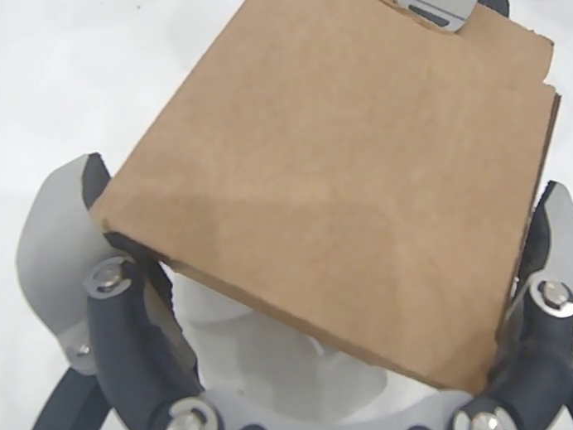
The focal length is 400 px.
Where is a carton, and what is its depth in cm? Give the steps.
Location: (340, 187)
Edges: (195, 65), (523, 240)
Size in pixels = √((523 - 195)² + (240 - 65)²) = 372 px
Real size ≈ 9.7 cm
Depth = focal length · real size / size in pixels = 400 · 9.7 / 372 = 10.4 cm
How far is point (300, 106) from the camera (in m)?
0.103
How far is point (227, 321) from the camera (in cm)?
14.1
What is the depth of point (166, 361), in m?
0.070
